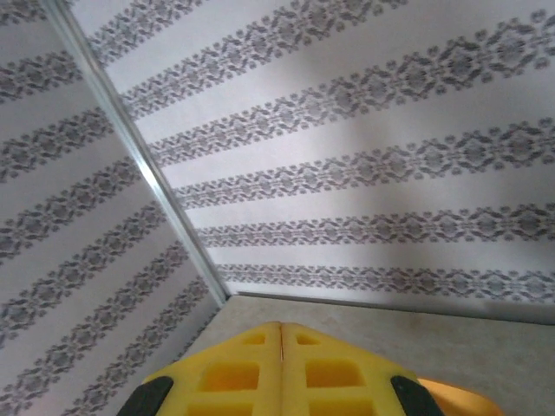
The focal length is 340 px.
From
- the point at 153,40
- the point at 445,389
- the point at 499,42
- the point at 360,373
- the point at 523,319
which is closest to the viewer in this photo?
the point at 360,373

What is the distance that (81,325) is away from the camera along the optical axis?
0.765 m

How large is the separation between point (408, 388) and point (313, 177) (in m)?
0.646

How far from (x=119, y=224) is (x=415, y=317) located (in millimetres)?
728

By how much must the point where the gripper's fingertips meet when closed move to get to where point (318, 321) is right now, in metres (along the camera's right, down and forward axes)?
(0.098, 0.227, 0.725)

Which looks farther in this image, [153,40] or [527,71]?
[153,40]

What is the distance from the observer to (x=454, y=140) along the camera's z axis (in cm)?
52.6

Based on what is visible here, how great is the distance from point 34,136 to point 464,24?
0.812 meters

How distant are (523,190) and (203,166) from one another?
64.8 cm

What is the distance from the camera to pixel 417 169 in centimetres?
58.0

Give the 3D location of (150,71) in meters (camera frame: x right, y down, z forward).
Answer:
(-0.281, -0.310, 0.748)

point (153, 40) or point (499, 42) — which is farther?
point (153, 40)

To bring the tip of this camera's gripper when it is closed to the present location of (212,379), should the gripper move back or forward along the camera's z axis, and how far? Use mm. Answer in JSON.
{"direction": "back", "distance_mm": 22}

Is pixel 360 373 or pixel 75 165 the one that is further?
pixel 75 165

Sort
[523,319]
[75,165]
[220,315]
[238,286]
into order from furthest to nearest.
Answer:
[238,286]
[220,315]
[75,165]
[523,319]

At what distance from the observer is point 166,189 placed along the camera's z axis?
0.939 metres

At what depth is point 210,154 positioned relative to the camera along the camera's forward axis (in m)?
0.803

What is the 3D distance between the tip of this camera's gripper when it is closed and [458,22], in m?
0.513

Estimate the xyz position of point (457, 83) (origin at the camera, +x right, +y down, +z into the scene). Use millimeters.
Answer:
(257, -183, 483)

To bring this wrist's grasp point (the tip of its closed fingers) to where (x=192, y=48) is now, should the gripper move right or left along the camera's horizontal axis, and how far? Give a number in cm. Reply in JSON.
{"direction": "left", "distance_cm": 16.7}

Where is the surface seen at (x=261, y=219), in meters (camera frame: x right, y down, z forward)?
(-0.040, 0.020, 0.840)

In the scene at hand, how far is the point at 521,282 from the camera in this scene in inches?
23.39

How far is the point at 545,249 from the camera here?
0.545 m

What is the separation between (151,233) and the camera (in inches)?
36.28

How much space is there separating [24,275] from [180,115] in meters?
0.465

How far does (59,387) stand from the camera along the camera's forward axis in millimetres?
722

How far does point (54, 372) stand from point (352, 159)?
2.490 ft
